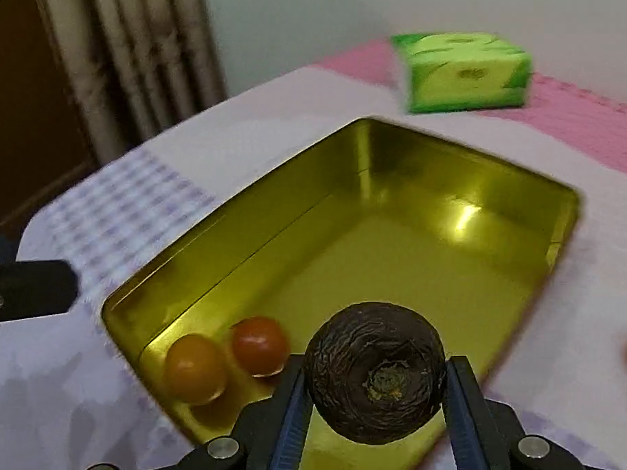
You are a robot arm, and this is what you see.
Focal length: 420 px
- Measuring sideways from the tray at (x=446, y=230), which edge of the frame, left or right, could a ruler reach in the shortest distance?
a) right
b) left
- a) right
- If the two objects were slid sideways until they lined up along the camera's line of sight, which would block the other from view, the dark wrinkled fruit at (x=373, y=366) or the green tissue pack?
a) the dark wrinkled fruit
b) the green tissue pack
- a) the dark wrinkled fruit
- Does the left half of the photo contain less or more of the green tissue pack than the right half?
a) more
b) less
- b) less
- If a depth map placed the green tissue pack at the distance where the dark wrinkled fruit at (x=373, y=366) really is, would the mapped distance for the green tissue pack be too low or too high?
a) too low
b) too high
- a) too low
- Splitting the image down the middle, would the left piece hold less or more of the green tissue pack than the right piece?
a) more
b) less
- b) less
